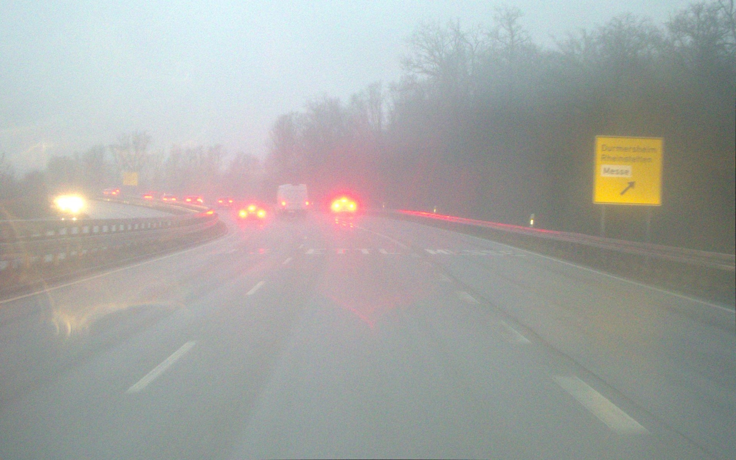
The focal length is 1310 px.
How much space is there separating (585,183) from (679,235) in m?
3.52

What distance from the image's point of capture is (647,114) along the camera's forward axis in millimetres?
43347

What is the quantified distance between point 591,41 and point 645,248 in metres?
7.03

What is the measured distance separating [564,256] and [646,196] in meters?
3.32

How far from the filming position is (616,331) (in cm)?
4351

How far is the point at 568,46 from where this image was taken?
43.5 metres

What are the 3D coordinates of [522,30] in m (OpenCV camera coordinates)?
(5.20, -6.43, 43.54)

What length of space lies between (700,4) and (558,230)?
8641 millimetres

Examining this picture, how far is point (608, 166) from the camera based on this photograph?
1712 inches

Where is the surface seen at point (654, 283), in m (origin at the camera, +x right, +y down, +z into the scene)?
(9.53, 1.92, 43.35)

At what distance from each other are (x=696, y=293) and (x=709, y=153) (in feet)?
15.0

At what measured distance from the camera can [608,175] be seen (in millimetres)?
43496

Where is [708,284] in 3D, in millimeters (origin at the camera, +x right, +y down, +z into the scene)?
(11211, 1931, 42996)

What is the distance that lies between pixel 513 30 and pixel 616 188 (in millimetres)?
6216

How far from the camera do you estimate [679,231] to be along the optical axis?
142ft

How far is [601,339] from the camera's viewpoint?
143ft

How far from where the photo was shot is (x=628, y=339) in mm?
43499

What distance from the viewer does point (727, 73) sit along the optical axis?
4269cm
